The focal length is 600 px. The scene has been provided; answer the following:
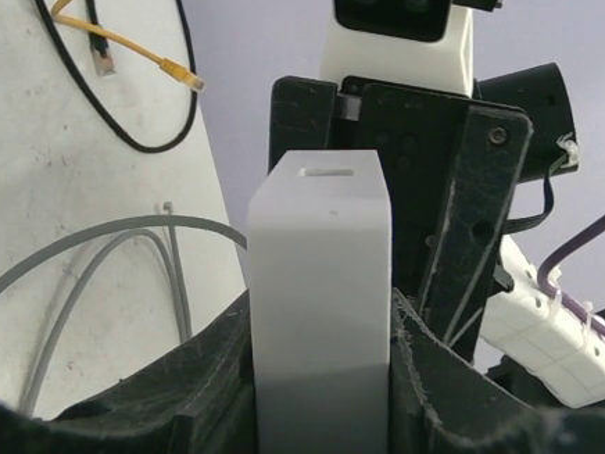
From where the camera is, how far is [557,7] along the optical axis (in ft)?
2.449

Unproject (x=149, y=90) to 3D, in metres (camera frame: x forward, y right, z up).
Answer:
(0.645, -0.160, 0.143)

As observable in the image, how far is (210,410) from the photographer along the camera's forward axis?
7.6cm

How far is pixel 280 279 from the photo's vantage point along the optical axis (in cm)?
9.3

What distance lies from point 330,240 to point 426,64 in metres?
0.151

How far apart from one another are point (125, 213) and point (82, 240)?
0.078m

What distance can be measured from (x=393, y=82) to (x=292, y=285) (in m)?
0.151

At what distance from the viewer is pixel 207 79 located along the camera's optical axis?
2.699 feet

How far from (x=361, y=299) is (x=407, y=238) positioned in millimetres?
136

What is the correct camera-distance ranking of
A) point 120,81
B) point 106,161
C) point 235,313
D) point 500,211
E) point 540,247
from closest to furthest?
point 235,313 → point 500,211 → point 106,161 → point 120,81 → point 540,247

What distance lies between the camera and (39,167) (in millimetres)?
452

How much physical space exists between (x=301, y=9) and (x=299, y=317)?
743 mm

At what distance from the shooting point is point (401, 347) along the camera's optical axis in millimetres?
99

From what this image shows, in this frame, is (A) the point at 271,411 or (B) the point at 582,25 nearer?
(A) the point at 271,411

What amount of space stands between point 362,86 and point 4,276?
294 millimetres

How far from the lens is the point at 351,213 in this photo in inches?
3.58

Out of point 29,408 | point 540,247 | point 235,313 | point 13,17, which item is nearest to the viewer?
point 235,313

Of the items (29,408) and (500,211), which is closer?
(500,211)

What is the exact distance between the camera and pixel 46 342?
17.09 inches

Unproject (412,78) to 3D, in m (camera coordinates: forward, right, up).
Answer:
(0.224, 0.042, 0.056)

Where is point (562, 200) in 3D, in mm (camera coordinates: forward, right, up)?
(836, 374, 38)

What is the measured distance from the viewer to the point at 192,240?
711mm

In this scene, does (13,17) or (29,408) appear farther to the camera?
(13,17)
